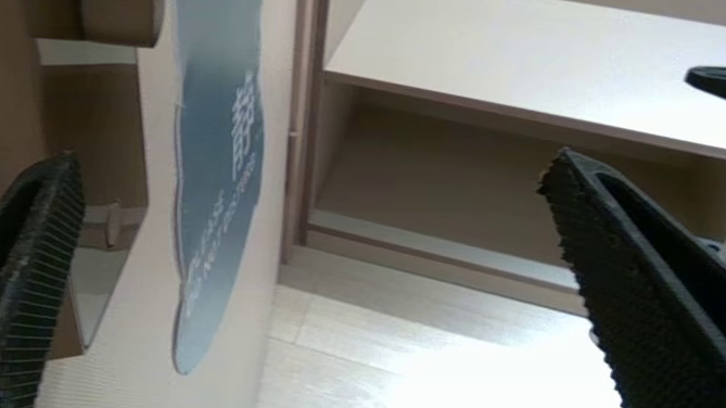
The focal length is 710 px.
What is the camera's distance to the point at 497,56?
1.366 meters

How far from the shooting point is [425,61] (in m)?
1.316

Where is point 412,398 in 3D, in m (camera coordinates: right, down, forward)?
(0.081, 0.330, 1.232)

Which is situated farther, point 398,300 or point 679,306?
point 398,300

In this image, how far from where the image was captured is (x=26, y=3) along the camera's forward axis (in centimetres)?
13.4

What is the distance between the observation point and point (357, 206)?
57.42 inches

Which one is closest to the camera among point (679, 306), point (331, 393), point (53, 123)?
point (679, 306)

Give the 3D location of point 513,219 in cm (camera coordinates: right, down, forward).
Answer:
(30.8, 3.3, 154.2)

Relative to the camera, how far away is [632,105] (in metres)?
1.282

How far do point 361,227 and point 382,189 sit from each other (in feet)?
0.438

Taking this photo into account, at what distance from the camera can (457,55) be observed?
1347 mm

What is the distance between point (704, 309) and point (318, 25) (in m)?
1.117

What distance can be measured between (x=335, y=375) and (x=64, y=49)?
3.718 feet

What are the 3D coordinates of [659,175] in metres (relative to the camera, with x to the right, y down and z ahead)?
(0.638, -0.063, 1.660)

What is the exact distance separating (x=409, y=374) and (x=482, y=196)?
1.546 feet

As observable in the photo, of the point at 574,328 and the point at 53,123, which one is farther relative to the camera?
the point at 574,328

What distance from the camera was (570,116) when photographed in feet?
4.009

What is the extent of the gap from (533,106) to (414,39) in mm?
272

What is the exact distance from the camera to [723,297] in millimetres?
104

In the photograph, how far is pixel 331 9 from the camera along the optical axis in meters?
1.172

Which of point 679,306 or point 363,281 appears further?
point 363,281

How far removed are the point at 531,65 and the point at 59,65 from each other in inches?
50.12

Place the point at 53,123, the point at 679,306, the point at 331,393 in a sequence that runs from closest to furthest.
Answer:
1. the point at 679,306
2. the point at 53,123
3. the point at 331,393
